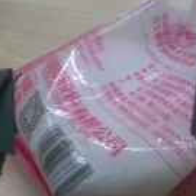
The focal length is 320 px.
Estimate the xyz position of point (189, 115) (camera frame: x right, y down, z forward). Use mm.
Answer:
(38, 7, 135)

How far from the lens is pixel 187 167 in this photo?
0.13 meters

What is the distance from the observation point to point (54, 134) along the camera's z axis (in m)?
0.14

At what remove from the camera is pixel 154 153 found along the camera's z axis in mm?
129

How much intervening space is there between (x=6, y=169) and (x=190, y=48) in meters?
0.13

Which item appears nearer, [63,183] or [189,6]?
[63,183]

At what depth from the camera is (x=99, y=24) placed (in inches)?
10.93

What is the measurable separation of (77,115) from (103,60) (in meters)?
0.04

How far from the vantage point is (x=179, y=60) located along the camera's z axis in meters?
0.17

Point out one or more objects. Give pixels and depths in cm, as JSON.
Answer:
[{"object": "sugar-like bag", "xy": [160, 90], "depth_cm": 15.2}]

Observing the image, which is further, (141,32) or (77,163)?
(141,32)

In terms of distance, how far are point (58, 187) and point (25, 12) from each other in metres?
0.22

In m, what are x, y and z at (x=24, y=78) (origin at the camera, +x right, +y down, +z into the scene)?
(-0.042, -0.011, 0.174)

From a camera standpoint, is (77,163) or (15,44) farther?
(15,44)

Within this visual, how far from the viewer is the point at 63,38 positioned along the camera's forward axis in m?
0.27

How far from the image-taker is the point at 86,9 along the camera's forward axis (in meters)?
0.30

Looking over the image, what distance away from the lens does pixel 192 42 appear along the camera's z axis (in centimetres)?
17.9
